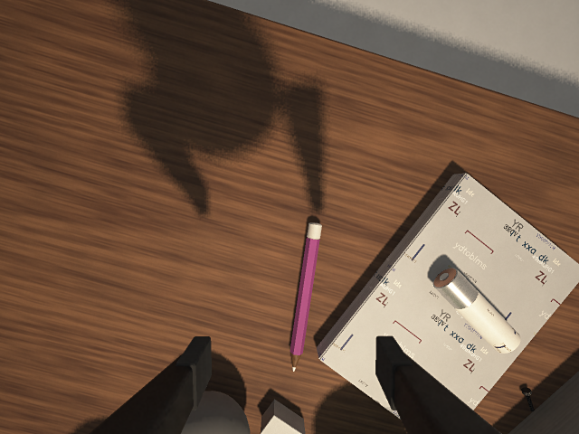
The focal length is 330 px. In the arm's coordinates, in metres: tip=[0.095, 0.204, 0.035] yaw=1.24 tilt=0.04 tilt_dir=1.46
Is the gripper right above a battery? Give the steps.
Battery: pixel (477, 310)
Going straight down, the gripper lands at: (287, 286)
Offset right in the picture ≈ 0.134 m
Offset up in the picture ≈ -0.009 m
Picture right, in the arm's axes = (cos(yaw), sin(yaw)) = (cos(1.24), sin(1.24)) = (0.325, 0.946)
Picture up, in the arm's axes = (-sin(yaw), cos(yaw)) = (-0.946, 0.325)
Move = offset right · picture right + offset up · picture up = 0.134 · (0.325, 0.946) + (-0.009) · (-0.946, 0.325) = (0.052, 0.124) m
Goal = tip + move = (0.095, 0.204) + (0.052, 0.124) = (0.147, 0.328) m
Distance to move = √(0.052² + 0.124²) = 0.134 m
Lined up (within 0.02 m)? 0.134 ≥ 0.02, so no
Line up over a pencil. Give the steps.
Pencil: pixel (305, 292)
Going straight down, the gripper lands at: (287, 286)
Offset right in the picture ≈ 0.014 m
Offset up in the picture ≈ -0.003 m
Picture right, in the arm's axes = (cos(yaw), sin(yaw)) = (cos(1.24), sin(1.24)) = (0.325, 0.946)
Picture up, in the arm's axes = (-sin(yaw), cos(yaw)) = (-0.946, 0.325)
Move = offset right · picture right + offset up · picture up = 0.014 · (0.325, 0.946) + (-0.003) · (-0.946, 0.325) = (0.007, 0.012) m
Goal = tip + move = (0.095, 0.204) + (0.007, 0.012) = (0.102, 0.216) m
Distance to move = √(0.007² + 0.012²) = 0.014 m
Already lined up (within 0.02 m)? 0.014 < 0.02, so yes
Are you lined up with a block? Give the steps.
Block: pixel (281, 420)
Going straight down, the gripper lands at: (287, 286)
Offset right in the picture ≈ -0.006 m
Offset up in the picture ≈ -0.102 m
Picture right, in the arm's axes = (cos(yaw), sin(yaw)) = (cos(1.24), sin(1.24)) = (0.325, 0.946)
Picture up, in the arm's axes = (-sin(yaw), cos(yaw)) = (-0.946, 0.325)
Move = offset right · picture right + offset up · picture up = -0.006 · (0.325, 0.946) + (-0.102) · (-0.946, 0.325) = (0.095, -0.039) m
Goal = tip + move = (0.095, 0.204) + (0.095, -0.039) = (0.190, 0.165) m
Distance to move = √(0.095² + (-0.039)²) = 0.103 m
Lined up (within 0.02 m)? 0.103 ≥ 0.02, so no
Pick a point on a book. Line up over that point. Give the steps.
Book: pixel (428, 319)
Going straight down, the gripper lands at: (287, 286)
Offset right in the picture ≈ 0.108 m
Offset up in the picture ≈ -0.023 m
Picture right, in the arm's axes = (cos(yaw), sin(yaw)) = (cos(1.24), sin(1.24)) = (0.325, 0.946)
Picture up, in the arm's axes = (-sin(yaw), cos(yaw)) = (-0.946, 0.325)
Move = offset right · picture right + offset up · picture up = 0.108 · (0.325, 0.946) + (-0.023) · (-0.946, 0.325) = (0.057, 0.095) m
Goal = tip + move = (0.095, 0.204) + (0.057, 0.095) = (0.152, 0.299) m
Distance to move = √(0.057² + 0.095²) = 0.111 m
Already lined up (within 0.02 m)? 0.111 ≥ 0.02, so no
